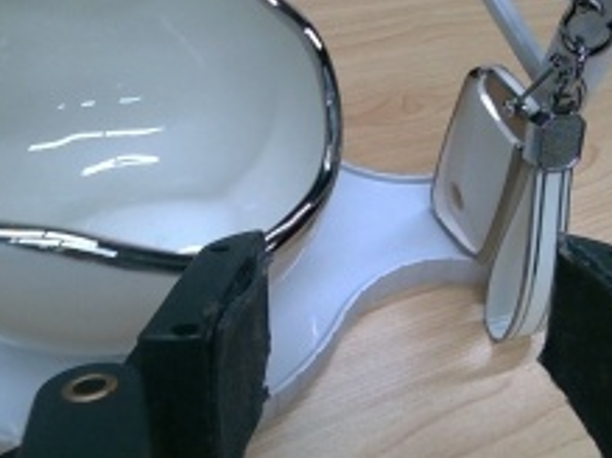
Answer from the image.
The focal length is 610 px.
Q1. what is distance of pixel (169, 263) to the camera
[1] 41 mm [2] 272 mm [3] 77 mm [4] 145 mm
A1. 4

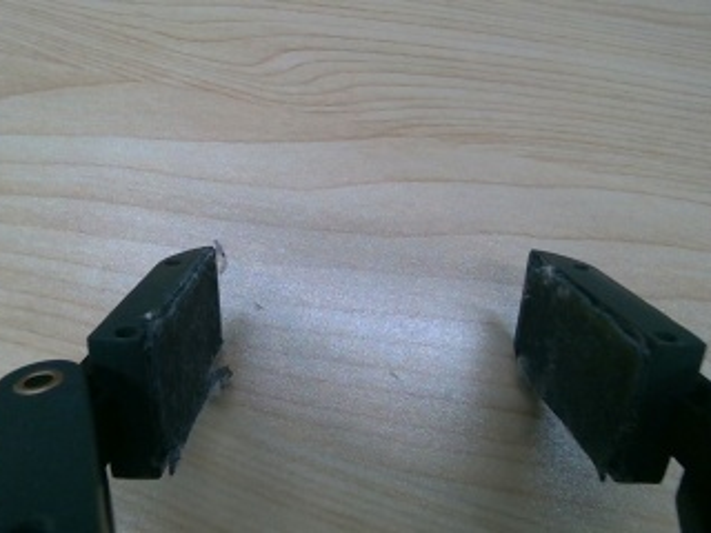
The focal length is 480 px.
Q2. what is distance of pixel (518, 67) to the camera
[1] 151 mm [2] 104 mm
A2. 1

